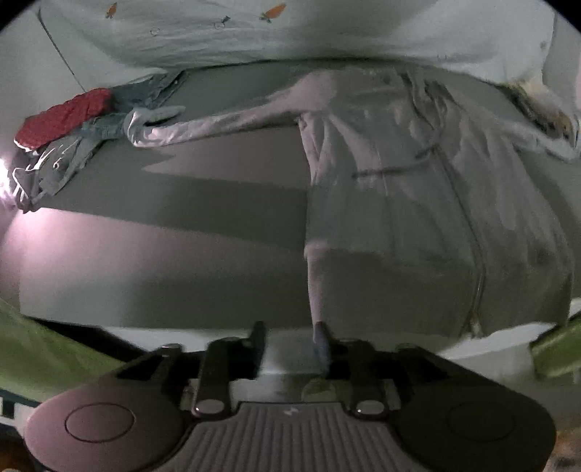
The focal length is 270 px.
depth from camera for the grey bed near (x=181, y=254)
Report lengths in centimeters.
31.8cm
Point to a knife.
I can't tell, because I don't see any knife.
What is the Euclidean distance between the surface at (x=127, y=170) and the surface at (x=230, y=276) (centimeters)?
35.3cm
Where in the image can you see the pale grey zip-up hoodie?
(x=417, y=225)
